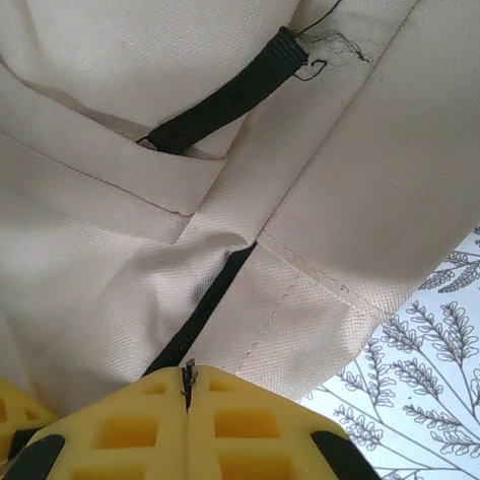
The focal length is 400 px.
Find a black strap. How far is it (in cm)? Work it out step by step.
Position in the image: (278, 61)
Edge pixels: (162, 151), (297, 44)
Size in the image = sqrt((297 - 162)^2 + (151 - 44)^2) = 172 px
Actual size: about 5.8 cm
Depth = focal length * actual size / size in the image = 400 * 5.8 / 172 = 13.5 cm
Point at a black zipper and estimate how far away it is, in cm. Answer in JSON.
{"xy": [173, 353], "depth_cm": 14.8}
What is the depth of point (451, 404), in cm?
13.9
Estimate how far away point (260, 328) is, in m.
0.143
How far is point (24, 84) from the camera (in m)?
0.164
